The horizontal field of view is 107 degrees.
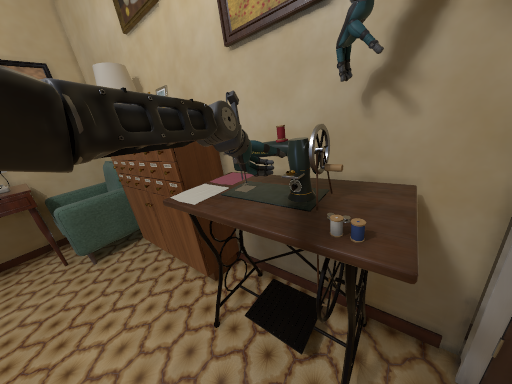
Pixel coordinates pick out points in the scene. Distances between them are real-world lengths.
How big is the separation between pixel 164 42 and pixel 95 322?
1.820 metres

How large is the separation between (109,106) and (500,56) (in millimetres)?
864

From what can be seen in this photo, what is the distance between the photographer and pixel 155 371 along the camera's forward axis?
2.984ft

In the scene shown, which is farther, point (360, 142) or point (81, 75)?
point (81, 75)

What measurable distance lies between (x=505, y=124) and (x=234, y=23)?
1.033 meters

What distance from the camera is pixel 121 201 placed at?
72.23 inches

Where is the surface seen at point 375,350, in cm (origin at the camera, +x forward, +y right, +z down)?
(86.8, 54.6, 72.4)

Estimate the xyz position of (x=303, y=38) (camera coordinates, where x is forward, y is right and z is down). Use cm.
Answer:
(73.2, 18.3, -59.1)

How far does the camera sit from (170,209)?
4.127 ft

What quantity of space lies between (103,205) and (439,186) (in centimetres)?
229.1

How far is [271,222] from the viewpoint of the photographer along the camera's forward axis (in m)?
0.549

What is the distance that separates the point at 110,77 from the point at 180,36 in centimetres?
62.0

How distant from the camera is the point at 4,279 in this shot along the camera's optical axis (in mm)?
1754

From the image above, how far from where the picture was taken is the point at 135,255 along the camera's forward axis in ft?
5.982

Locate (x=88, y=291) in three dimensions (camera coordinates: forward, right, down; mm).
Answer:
(1464, -1291, 767)

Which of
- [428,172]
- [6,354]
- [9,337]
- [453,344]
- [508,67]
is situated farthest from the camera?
[9,337]

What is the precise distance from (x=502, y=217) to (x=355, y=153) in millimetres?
465

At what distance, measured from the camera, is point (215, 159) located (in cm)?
122.4

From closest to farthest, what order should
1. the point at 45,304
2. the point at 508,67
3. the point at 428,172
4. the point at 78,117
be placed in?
the point at 78,117 → the point at 508,67 → the point at 428,172 → the point at 45,304

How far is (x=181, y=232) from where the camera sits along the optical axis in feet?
4.220

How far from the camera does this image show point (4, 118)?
121 mm

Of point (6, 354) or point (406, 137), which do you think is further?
point (6, 354)

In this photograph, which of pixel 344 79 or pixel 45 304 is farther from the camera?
pixel 45 304
